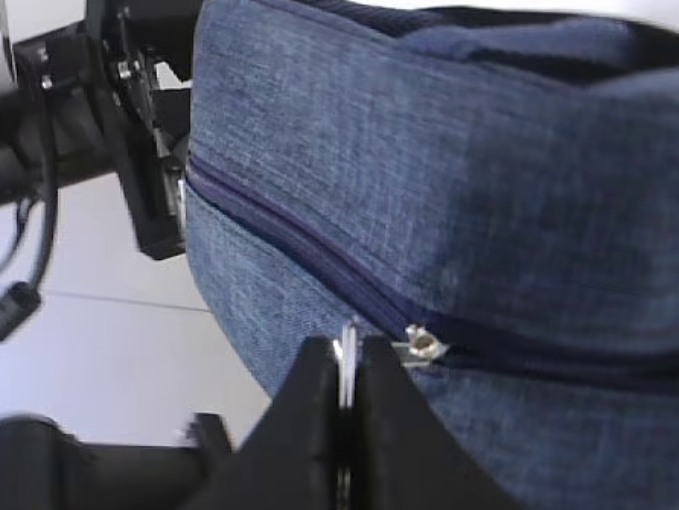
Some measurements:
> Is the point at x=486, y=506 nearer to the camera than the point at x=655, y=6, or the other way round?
point at x=486, y=506
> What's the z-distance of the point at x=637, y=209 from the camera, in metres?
0.133
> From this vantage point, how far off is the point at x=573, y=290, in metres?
0.138
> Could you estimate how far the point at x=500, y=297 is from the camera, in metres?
0.140
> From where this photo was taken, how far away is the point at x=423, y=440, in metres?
0.087
